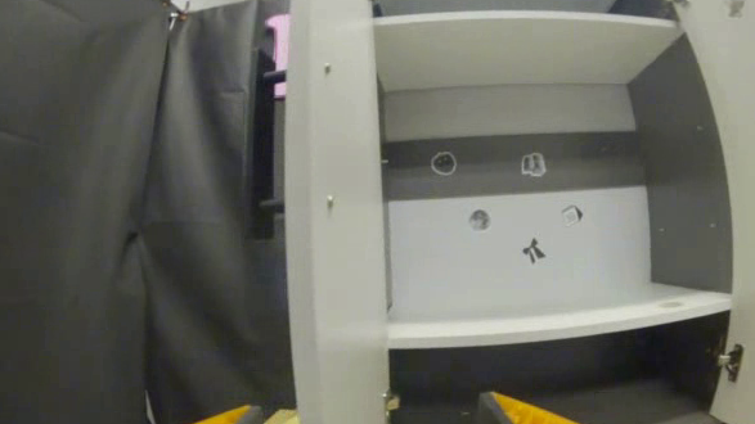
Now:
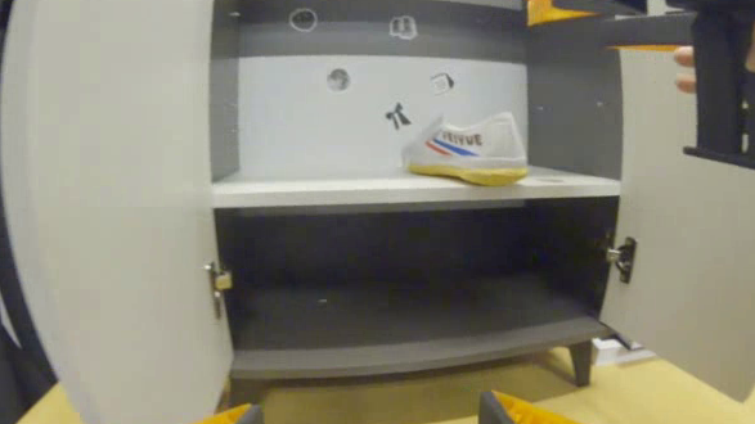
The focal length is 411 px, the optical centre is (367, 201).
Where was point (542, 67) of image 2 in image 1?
[659, 187]
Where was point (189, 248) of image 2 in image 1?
[372, 378]
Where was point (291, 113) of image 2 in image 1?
[441, 250]
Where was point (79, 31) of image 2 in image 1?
[317, 243]
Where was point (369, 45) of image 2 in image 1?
[504, 184]
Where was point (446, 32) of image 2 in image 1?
[572, 164]
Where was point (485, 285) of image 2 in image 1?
[613, 394]
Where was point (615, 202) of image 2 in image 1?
[726, 315]
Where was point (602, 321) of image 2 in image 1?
[711, 415]
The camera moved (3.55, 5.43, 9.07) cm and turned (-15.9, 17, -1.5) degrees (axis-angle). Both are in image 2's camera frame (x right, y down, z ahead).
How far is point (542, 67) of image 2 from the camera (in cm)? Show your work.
Match in image 1: (659, 187)
Lens distortion: too large to triangulate
Depth ~ 61.8 cm
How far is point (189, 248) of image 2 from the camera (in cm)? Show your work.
Match in image 1: (372, 378)
Lens distortion: too large to triangulate
Depth ~ 34.4 cm
